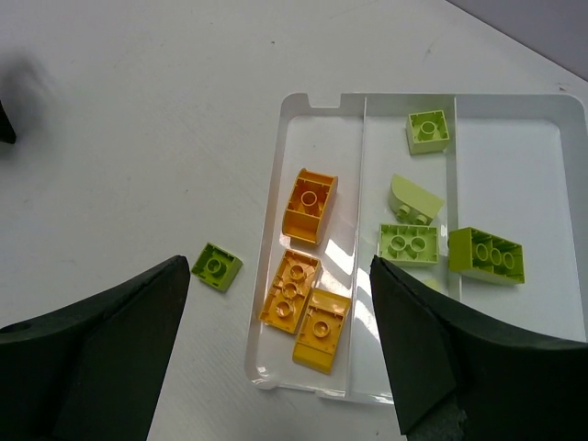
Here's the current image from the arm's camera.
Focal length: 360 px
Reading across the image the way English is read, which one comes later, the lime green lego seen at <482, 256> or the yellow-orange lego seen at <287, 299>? the lime green lego
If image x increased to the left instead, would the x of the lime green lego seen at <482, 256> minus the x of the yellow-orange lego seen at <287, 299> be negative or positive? negative
